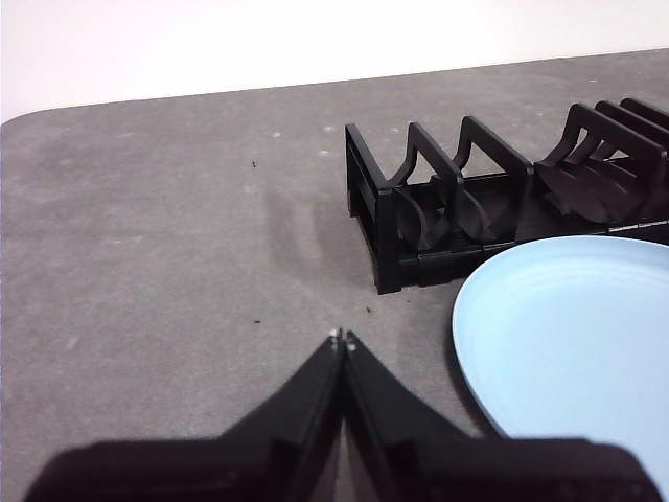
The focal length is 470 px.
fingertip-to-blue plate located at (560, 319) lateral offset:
13.6 centimeters right.
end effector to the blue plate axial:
16.0 centimeters.
